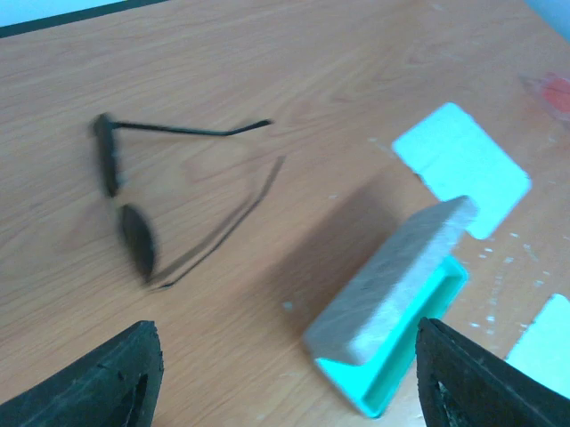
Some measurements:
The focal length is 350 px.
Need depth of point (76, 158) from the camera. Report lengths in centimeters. Point (76, 158) sits about 28.4 cm away.
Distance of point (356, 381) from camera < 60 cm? yes
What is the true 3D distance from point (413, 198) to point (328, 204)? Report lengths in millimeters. Approximately 97 mm.
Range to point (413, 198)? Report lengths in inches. It's 14.1 in away.
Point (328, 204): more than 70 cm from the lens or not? no
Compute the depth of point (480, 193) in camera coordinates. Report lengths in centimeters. 38.7 cm, roughly.
